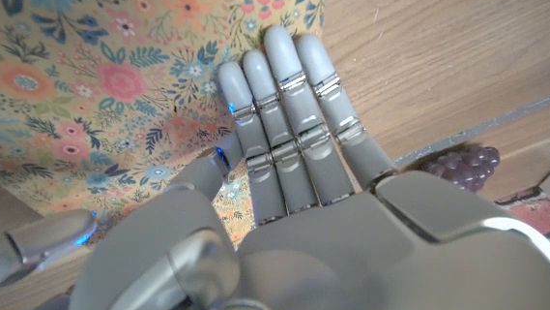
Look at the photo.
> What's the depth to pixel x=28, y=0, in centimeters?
about 8.4 centimeters
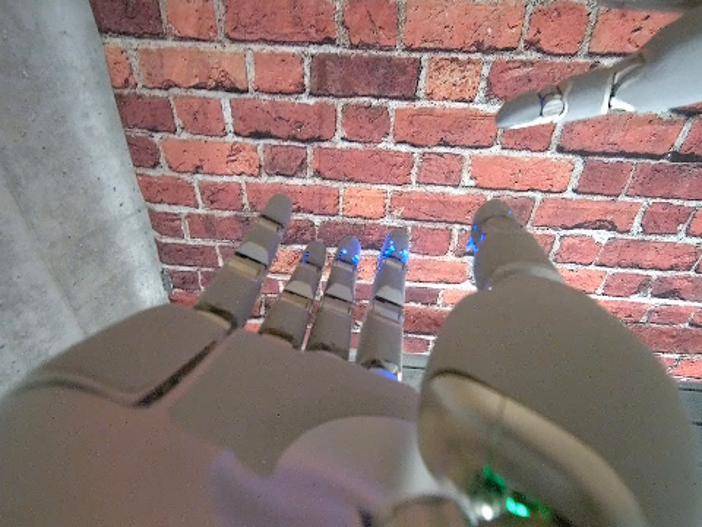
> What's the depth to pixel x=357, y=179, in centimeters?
about 62.8 centimeters
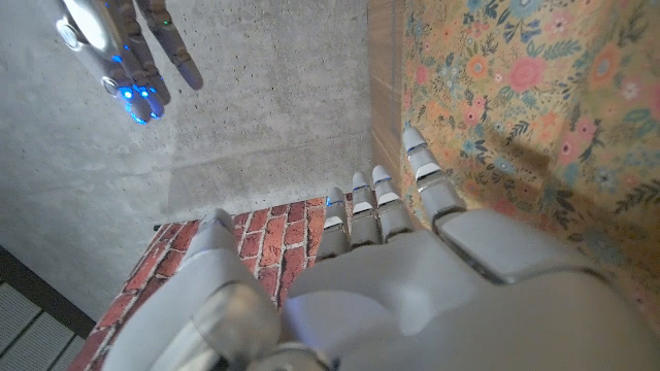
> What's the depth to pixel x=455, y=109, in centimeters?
about 29.7 centimeters
